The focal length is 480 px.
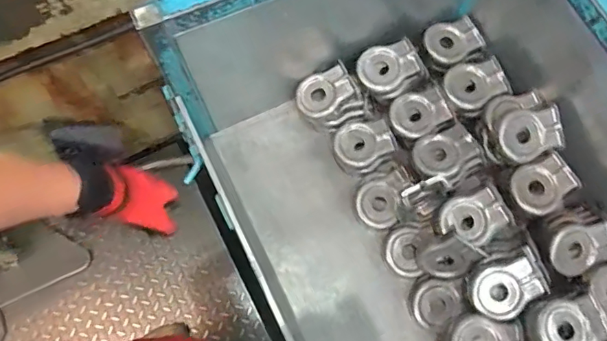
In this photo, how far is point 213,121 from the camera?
96.1 centimetres

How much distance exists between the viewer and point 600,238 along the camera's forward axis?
0.83m

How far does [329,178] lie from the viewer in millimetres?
971

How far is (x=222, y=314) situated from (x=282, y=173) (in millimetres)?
450

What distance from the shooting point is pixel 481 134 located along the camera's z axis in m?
0.96

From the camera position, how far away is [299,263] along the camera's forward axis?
3.068 ft

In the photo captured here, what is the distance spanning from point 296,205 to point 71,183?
0.57 metres

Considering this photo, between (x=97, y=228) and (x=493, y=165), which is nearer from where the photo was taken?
(x=493, y=165)

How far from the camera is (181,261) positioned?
4.105 feet

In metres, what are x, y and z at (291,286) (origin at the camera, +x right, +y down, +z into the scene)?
(-0.022, 0.220, 0.919)

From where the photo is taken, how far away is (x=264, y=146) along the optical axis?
3.181 feet

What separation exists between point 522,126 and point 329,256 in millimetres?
438

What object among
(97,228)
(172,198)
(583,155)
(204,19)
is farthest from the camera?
(97,228)

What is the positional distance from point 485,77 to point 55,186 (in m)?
0.77

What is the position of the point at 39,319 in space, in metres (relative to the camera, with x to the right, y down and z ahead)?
(-0.608, 0.345, 1.162)

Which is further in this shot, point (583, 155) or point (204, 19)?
point (583, 155)

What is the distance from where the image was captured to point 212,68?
0.83 m

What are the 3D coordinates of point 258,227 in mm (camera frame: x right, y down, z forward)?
(-87, 111, 950)

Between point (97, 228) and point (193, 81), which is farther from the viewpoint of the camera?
point (97, 228)

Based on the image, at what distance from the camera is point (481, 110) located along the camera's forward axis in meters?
0.92

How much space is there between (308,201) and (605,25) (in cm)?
58.5

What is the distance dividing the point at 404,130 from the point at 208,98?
0.39 m

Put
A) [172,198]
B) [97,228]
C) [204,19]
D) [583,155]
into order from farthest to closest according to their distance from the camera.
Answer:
[97,228] → [583,155] → [204,19] → [172,198]
